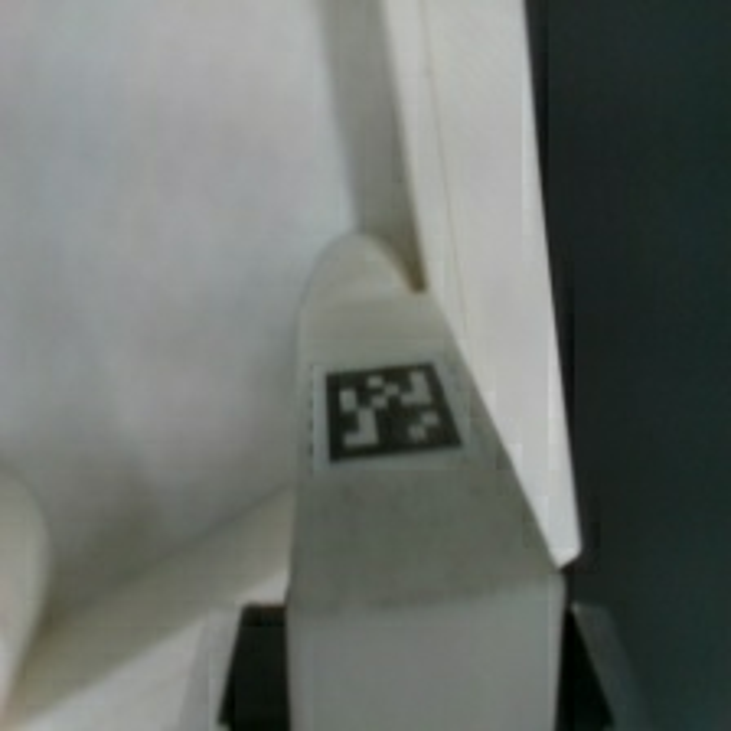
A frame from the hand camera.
<question>Work out how far the panel at (164, 262) is from the camera's viewpoint. Report lengths in m.</question>
<answer>0.140 meters</answer>
<question>Work out how far the surface at (631, 504) is from the camera's viewpoint. Report lengths in m.</question>
<answer>0.168 meters</answer>
<question>Work out how far the surface at (138, 158) is from the camera's viewpoint. Report lengths in m.</question>
<answer>0.135 meters</answer>
